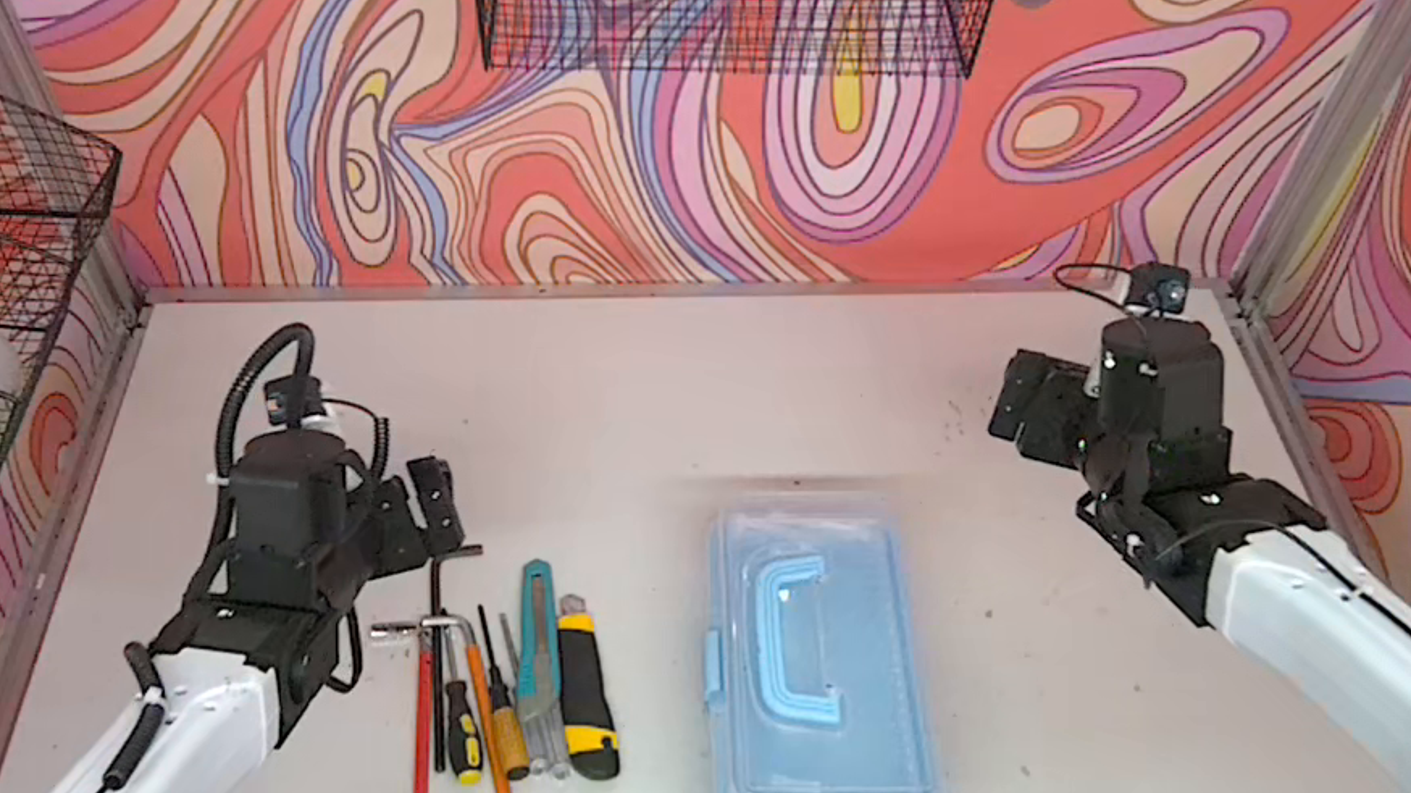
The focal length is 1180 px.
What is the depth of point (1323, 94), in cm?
111.0
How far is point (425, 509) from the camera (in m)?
0.80
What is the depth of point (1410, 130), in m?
1.05
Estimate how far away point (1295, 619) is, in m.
0.56
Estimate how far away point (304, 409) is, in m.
0.76
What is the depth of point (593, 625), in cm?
98.8
